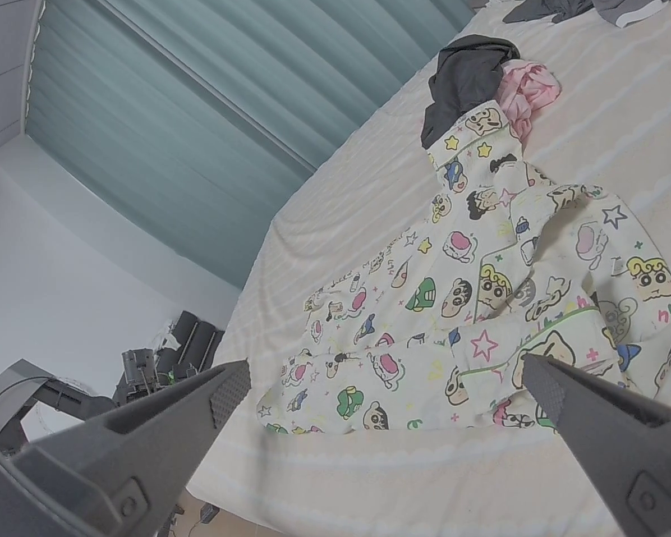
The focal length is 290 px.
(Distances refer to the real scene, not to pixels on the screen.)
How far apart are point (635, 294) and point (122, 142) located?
2565mm

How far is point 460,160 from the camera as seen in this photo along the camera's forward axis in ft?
1.241

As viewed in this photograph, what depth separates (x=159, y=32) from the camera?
1243 mm

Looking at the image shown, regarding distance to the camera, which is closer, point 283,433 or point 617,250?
point 617,250

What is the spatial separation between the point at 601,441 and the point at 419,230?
16.62 inches

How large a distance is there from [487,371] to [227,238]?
2.375 m

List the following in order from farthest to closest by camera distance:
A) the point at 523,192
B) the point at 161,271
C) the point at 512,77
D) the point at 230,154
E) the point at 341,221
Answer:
the point at 161,271 → the point at 230,154 → the point at 341,221 → the point at 512,77 → the point at 523,192

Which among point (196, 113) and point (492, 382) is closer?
point (492, 382)

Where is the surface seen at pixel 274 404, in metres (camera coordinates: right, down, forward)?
(-0.111, 0.241, 0.503)

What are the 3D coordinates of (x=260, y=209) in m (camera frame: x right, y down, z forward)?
(-0.562, -0.419, 2.101)

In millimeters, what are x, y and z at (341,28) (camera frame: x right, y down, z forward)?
(-5, -1211, 1176)

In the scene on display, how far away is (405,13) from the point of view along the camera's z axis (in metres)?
1.072

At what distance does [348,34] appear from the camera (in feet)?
3.920

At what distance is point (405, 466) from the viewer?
0.277 meters

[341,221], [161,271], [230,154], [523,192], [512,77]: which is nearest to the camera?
[523,192]

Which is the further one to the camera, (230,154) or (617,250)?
(230,154)

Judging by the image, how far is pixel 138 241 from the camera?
2.396 metres

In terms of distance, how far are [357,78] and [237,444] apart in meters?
1.639

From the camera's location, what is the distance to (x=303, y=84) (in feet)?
4.684

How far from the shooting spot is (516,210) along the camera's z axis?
0.888 ft

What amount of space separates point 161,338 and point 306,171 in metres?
1.878

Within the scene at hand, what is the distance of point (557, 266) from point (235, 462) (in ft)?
2.290

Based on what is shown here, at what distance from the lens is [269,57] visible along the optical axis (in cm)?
133.4
